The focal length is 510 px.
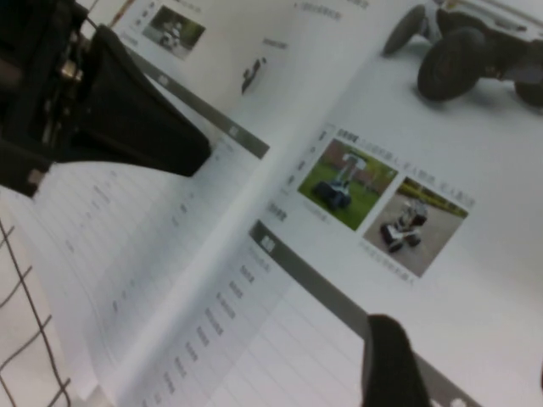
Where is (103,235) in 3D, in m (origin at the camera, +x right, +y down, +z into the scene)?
(-0.086, 0.010, 0.267)

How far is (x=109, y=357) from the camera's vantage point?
0.243m

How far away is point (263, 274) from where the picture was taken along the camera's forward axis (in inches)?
8.14

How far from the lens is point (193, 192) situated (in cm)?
24.2

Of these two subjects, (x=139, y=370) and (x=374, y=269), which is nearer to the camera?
(x=374, y=269)

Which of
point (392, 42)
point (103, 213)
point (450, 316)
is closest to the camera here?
point (450, 316)

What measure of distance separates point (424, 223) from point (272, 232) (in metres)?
0.062

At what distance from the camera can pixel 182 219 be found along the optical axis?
0.240 m

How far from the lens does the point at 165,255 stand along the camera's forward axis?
0.785ft

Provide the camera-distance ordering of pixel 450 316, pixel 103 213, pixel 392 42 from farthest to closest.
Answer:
1. pixel 103 213
2. pixel 392 42
3. pixel 450 316

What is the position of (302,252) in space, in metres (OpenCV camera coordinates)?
(0.012, 0.015, 0.200)

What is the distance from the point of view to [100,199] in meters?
0.278

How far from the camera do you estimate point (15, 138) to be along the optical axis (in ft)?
0.602

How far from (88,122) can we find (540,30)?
17.2cm

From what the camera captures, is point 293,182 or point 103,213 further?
point 103,213

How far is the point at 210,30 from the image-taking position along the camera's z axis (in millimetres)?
275

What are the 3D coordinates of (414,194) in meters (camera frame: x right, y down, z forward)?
(0.051, -0.007, 0.184)

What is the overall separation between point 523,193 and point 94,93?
6.30 inches

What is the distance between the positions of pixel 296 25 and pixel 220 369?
157mm

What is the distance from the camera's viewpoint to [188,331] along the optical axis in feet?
0.716

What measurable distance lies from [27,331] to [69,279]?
3.8 cm

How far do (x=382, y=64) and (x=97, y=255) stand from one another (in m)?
0.166

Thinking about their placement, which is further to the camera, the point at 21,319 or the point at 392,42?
the point at 21,319
